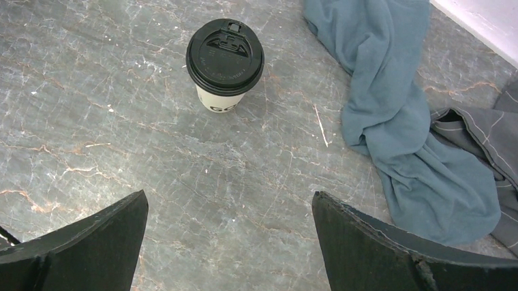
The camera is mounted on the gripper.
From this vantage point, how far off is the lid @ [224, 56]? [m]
0.326 m
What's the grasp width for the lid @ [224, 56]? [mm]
86 mm
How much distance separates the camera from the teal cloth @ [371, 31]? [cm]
42.0 cm
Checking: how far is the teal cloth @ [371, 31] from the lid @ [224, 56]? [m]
0.239 m
